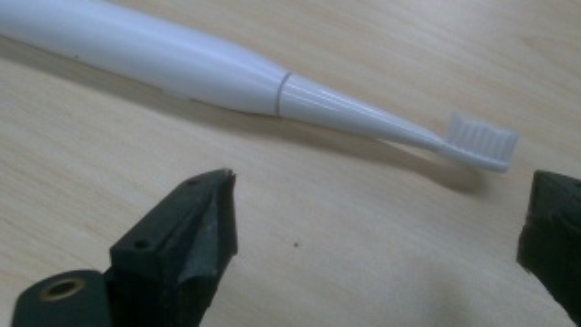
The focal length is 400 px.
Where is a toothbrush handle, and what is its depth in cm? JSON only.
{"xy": [148, 50], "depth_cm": 15.4}
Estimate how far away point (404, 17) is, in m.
0.186
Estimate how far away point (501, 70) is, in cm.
17.7
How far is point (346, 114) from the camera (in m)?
0.152
